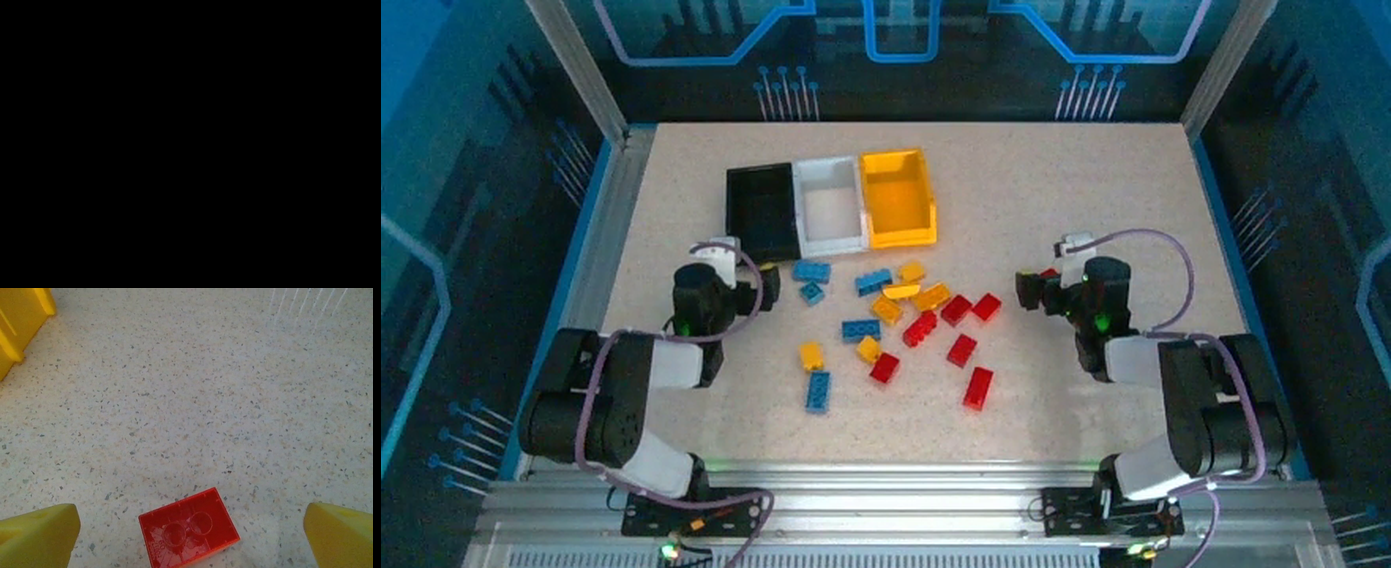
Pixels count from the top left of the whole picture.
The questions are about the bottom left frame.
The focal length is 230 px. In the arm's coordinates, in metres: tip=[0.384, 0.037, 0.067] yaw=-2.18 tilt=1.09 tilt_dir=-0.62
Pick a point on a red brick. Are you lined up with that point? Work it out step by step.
Red brick: pixel (188, 527)
Going straight down, the gripper lands at: (189, 534)
Error right in the image ~ 0.000 m
Error up in the image ~ 0.004 m
Image right, in the arm's axes = (cos(yaw), sin(yaw)) = (cos(-2.18), sin(-2.18)) = (-0.572, -0.820)
Image up, in the arm's axes = (-sin(yaw), cos(yaw)) = (0.820, -0.572)
Move = error right * image right + error up * image up = 0.000 * (-0.572, -0.820) + 0.004 * (0.820, -0.572) = (0.003, -0.002) m
Target = tip + move = (0.384, 0.037) + (0.003, -0.002) = (0.387, 0.035) m
Distance to move = sqrt(0.003**2 + (-0.002)**2) = 0.004 m
Lined up (within 0.02 m)? 0.004 < 0.02, so yes
